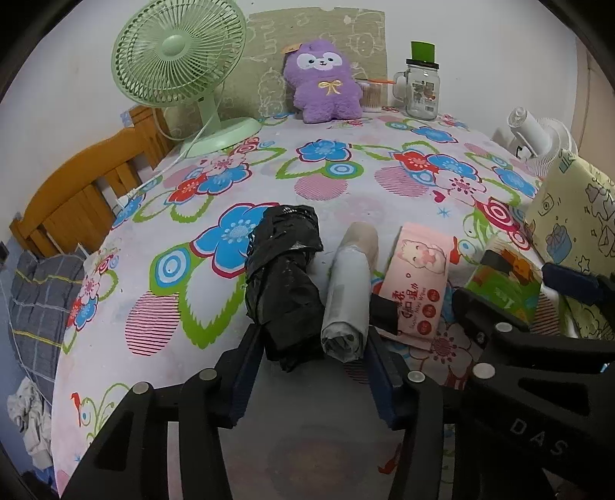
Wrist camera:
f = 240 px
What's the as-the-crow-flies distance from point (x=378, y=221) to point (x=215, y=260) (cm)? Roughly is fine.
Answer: The 3D distance between point (x=378, y=221) and point (x=215, y=260) comes to 14 cm.
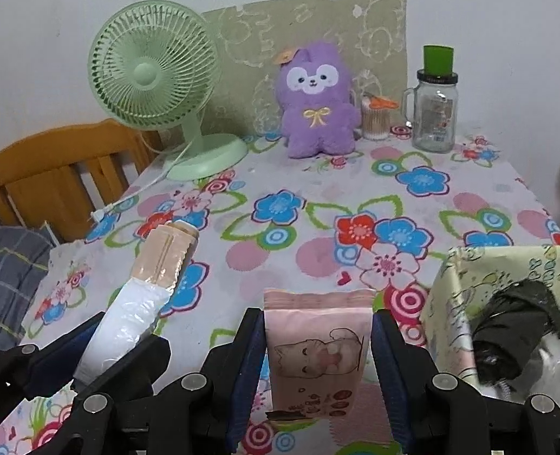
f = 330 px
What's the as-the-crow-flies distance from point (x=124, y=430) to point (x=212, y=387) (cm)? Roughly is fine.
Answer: The 3D distance between point (x=124, y=430) and point (x=212, y=387) comes to 3 cm.
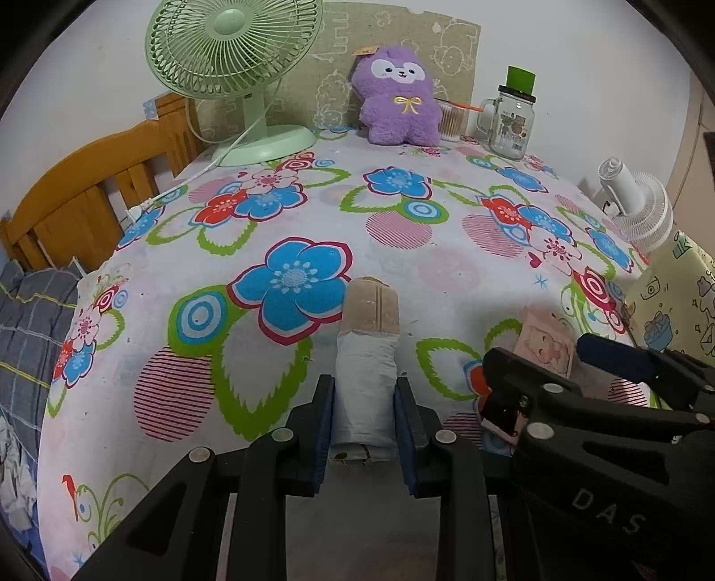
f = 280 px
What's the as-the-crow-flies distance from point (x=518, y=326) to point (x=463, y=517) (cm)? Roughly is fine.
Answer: The 3D distance between point (x=518, y=326) and point (x=463, y=517) comes to 14 cm.
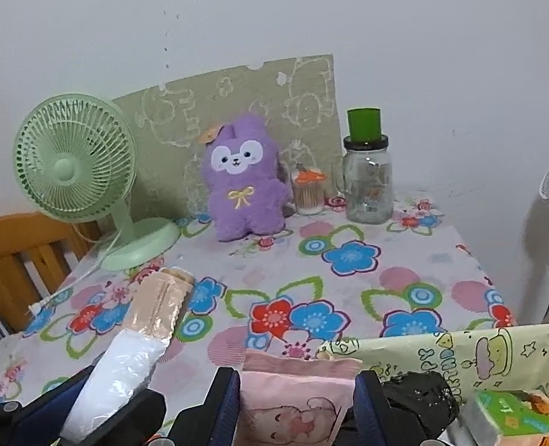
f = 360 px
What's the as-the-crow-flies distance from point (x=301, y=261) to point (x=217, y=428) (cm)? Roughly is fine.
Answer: The 3D distance between point (x=301, y=261) and point (x=217, y=428) comes to 44 cm.
